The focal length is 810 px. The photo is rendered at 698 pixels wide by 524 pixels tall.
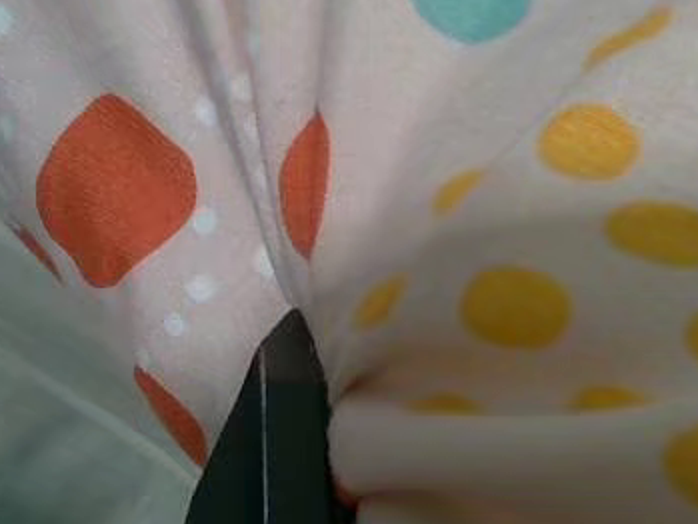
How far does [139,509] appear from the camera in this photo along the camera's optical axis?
0.63 m

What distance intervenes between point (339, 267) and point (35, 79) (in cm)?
5.9

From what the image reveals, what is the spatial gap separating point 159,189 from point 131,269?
12mm

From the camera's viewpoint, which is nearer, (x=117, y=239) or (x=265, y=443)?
(x=265, y=443)

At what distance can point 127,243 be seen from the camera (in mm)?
109

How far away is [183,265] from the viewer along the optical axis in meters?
0.11

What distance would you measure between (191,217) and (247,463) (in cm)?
4.2

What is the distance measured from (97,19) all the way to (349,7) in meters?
0.04

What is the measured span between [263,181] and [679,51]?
49 millimetres

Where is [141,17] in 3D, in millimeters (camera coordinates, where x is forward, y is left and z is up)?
(106, 28, 33)

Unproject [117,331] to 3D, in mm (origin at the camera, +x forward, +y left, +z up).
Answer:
(114, 33, -10)

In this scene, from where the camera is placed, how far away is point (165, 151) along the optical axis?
107mm

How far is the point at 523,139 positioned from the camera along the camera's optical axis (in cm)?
7.5

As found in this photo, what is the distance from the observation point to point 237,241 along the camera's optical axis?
0.10 m

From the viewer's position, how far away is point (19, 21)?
0.12 meters

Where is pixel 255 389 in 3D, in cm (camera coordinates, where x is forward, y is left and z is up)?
(8.1, 1.0, -1.3)

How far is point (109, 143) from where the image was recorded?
11.0 cm

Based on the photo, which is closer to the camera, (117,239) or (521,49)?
(521,49)

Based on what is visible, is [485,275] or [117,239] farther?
[117,239]

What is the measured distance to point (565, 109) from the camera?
0.07 metres

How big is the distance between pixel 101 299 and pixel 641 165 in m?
0.08
